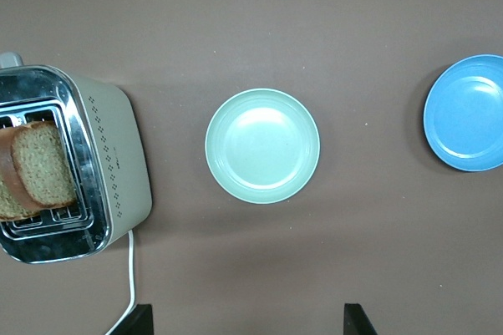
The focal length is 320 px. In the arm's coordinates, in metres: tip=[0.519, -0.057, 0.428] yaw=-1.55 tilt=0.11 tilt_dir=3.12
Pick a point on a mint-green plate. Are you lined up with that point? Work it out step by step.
Mint-green plate: pixel (262, 136)
Where the gripper would land: (265, 175)
Offset right in the picture ~ -0.003 m
Offset up in the picture ~ 0.070 m
Picture right, in the arm's axes = (cos(yaw), sin(yaw)) = (cos(-1.55), sin(-1.55)) = (0.021, -1.000)
Picture up, in the arm's axes = (-sin(yaw), cos(yaw)) = (1.000, 0.021)
Move = offset right * picture right + offset up * picture up = -0.003 * (0.021, -1.000) + 0.070 * (1.000, 0.021) = (0.070, 0.004) m
Goal = tip + move = (0.519, -0.057) + (0.070, 0.004) = (0.589, -0.053) m
Length of the move = sqrt(0.070**2 + 0.004**2) = 0.070 m
Lined up (within 0.02 m)? 0.070 >= 0.02, so no
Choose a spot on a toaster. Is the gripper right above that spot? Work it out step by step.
Toaster: pixel (92, 113)
Where the gripper would land: (265, 175)
Offset right in the picture ~ -0.221 m
Offset up in the picture ~ 0.112 m
Picture right, in the arm's axes = (cos(yaw), sin(yaw)) = (cos(-1.55), sin(-1.55)) = (0.021, -1.000)
Picture up, in the arm's axes = (-sin(yaw), cos(yaw)) = (1.000, 0.021)
Move = offset right * picture right + offset up * picture up = -0.221 * (0.021, -1.000) + 0.112 * (1.000, 0.021) = (0.107, 0.223) m
Goal = tip + move = (0.519, -0.057) + (0.107, 0.223) = (0.626, 0.166) m
Length of the move = sqrt(0.107**2 + 0.223**2) = 0.247 m
Lined up (within 0.02 m)? 0.247 >= 0.02, so no
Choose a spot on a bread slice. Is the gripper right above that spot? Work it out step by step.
Bread slice: pixel (34, 168)
Where the gripper would land: (265, 175)
Offset right in the picture ~ -0.267 m
Offset up in the picture ~ 0.049 m
Picture right, in the arm's axes = (cos(yaw), sin(yaw)) = (cos(-1.55), sin(-1.55)) = (0.021, -1.000)
Picture up, in the arm's axes = (-sin(yaw), cos(yaw)) = (1.000, 0.021)
Move = offset right * picture right + offset up * picture up = -0.267 * (0.021, -1.000) + 0.049 * (1.000, 0.021) = (0.043, 0.268) m
Goal = tip + move = (0.519, -0.057) + (0.043, 0.268) = (0.562, 0.211) m
Length of the move = sqrt(0.043**2 + 0.268**2) = 0.271 m
Lined up (within 0.02 m)? 0.271 >= 0.02, so no
